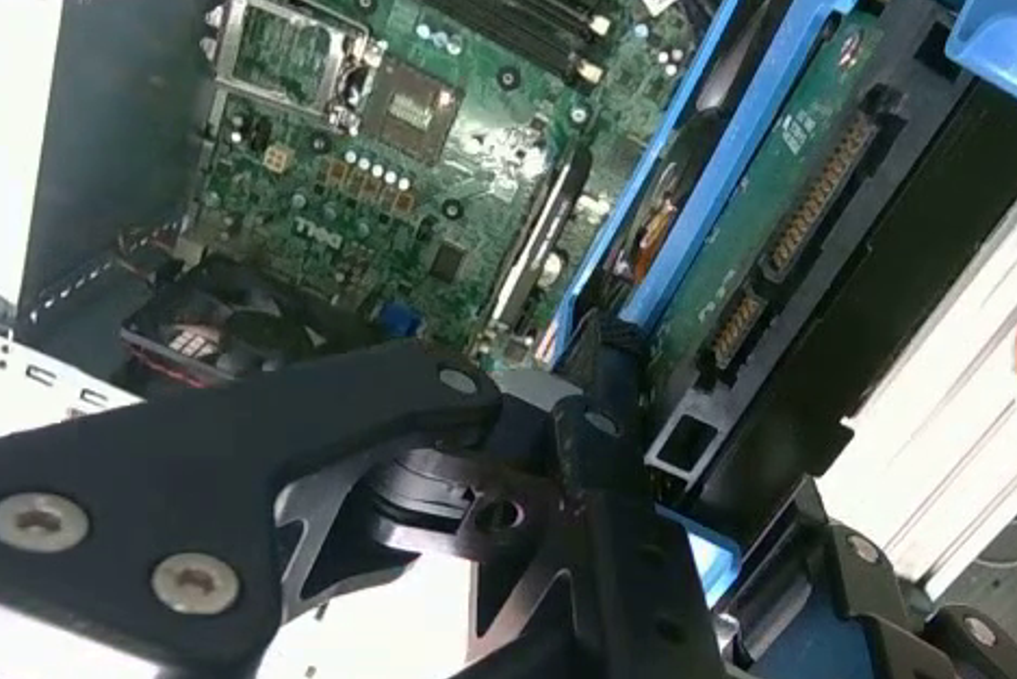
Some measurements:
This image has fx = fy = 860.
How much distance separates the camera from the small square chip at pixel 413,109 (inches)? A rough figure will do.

17 in

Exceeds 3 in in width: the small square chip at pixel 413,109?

no

